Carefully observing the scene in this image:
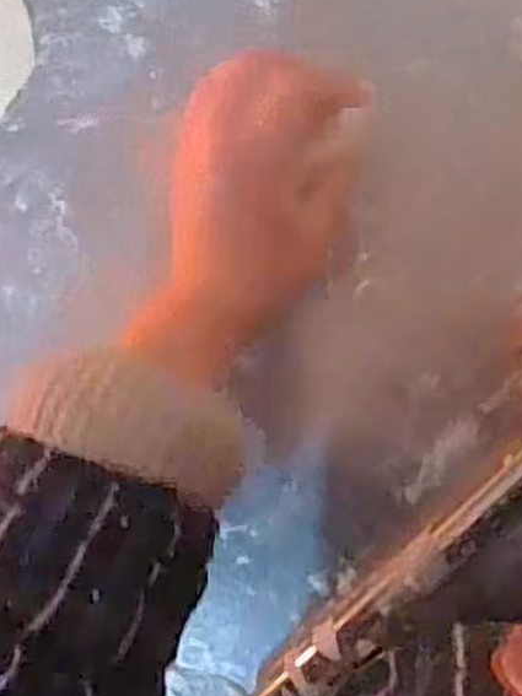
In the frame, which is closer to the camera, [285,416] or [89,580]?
[89,580]

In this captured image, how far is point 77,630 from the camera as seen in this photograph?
0.322 metres

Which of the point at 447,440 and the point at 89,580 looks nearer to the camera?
the point at 89,580

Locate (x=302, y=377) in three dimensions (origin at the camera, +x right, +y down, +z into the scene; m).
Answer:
(0.023, 0.015, 0.481)

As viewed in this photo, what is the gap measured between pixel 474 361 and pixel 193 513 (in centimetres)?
18.5

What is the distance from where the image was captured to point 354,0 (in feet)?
1.508

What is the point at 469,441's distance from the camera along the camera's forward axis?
0.469 metres

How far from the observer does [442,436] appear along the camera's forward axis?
1.545ft

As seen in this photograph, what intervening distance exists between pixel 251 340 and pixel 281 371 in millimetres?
24

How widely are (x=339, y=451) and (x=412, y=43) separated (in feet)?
0.725

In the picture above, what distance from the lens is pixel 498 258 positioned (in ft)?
1.505

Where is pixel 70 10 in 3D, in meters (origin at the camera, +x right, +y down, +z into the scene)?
(-0.109, -0.192, 0.479)

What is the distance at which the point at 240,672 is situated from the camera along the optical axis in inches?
19.45

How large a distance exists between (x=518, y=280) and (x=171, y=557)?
0.233m

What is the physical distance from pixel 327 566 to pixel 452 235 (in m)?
0.188

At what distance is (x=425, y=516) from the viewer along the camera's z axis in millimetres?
472

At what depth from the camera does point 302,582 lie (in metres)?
0.484

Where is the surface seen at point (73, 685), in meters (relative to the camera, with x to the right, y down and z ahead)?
(-0.065, 0.115, 0.317)

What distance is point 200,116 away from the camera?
35.9cm

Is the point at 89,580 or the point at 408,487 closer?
the point at 89,580

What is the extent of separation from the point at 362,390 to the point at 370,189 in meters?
0.108
